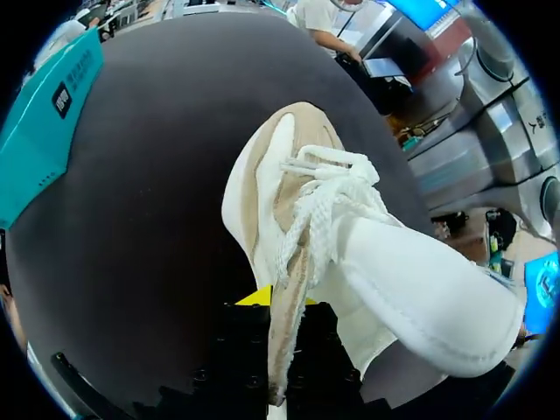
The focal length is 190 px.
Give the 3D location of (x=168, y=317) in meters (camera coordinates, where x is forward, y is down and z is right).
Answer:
(0.147, 0.108, -0.115)

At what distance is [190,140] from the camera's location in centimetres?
20.3

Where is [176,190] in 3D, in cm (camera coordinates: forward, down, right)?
(18.4, -2.7, -11.4)

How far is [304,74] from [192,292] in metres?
0.433

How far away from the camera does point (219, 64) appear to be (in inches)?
9.97

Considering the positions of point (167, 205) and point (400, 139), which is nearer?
point (167, 205)

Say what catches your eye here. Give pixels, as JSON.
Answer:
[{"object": "white tongue", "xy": [419, 289]}, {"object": "laces", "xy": [338, 189]}]

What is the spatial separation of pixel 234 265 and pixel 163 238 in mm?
83

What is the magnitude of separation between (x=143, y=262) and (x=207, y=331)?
0.327ft

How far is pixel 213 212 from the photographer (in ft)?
0.629

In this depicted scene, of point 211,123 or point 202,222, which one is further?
point 211,123

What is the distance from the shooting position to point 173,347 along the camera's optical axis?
138mm

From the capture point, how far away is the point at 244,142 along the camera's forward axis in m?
0.225

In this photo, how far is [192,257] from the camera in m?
0.173

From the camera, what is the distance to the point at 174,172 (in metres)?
0.188

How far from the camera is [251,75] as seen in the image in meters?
0.265

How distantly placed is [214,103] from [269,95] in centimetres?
9.3

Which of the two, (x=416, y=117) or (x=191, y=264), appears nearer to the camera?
(x=191, y=264)
